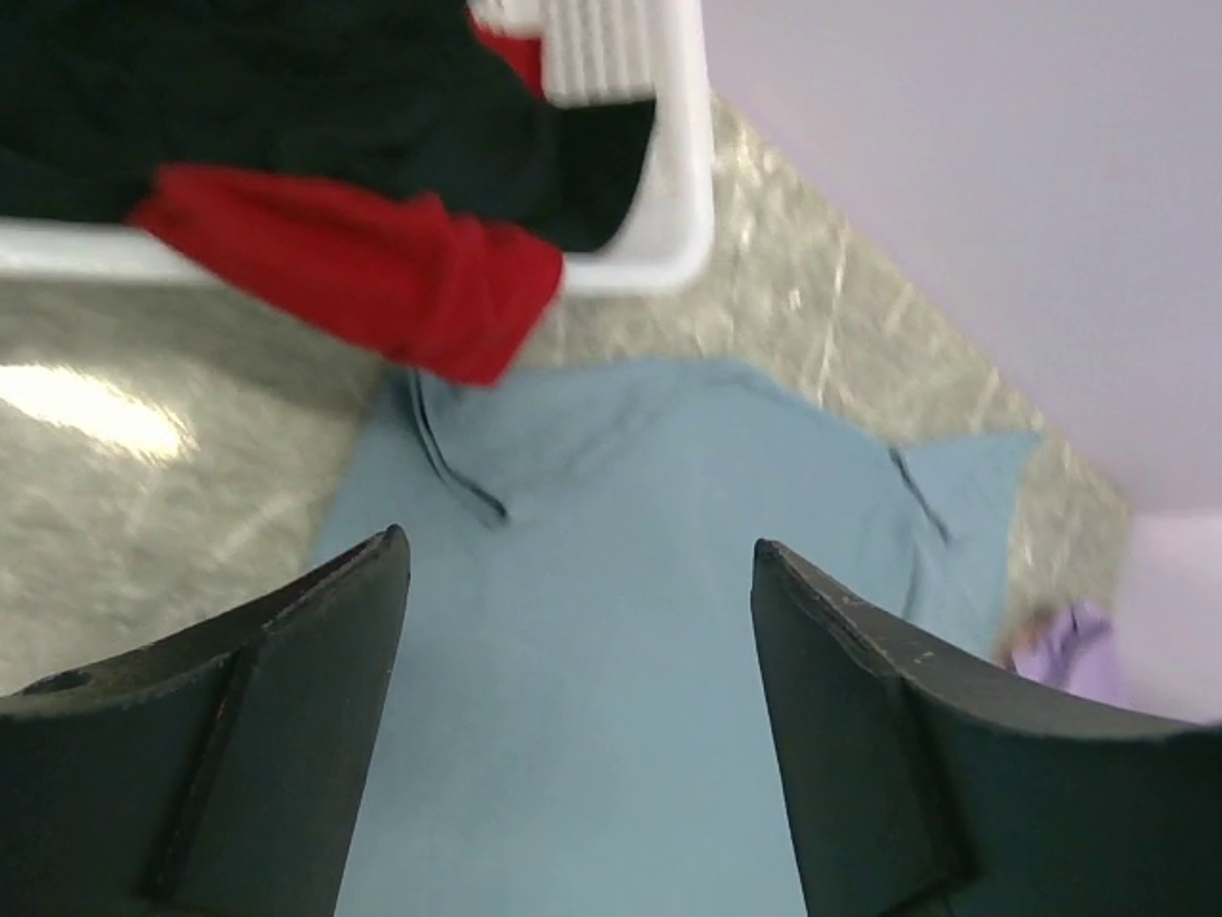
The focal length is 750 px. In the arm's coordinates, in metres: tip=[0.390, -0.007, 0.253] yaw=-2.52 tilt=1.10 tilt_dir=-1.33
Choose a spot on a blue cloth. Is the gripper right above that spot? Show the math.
Blue cloth: pixel (575, 763)
Spot straight below the gripper: (292, 537)
Offset right in the image ≈ 0.159 m
Offset up in the image ≈ -0.128 m
Image right, in the arm's axes = (cos(yaw), sin(yaw)) = (cos(-2.52), sin(-2.52)) = (-0.813, -0.582)
Image up, in the arm's axes = (-sin(yaw), cos(yaw)) = (0.582, -0.813)
Move = offset right × image right + offset up × image up = 0.159 × (-0.813, -0.582) + (-0.128) × (0.582, -0.813) = (-0.204, 0.012) m
New position = tip + move = (0.390, -0.007) + (-0.204, 0.012) = (0.186, 0.005) m
Distance to move = √((-0.204)² + 0.012²) = 0.204 m
Lined up (within 0.02 m)? 0.204 ≥ 0.02, so no
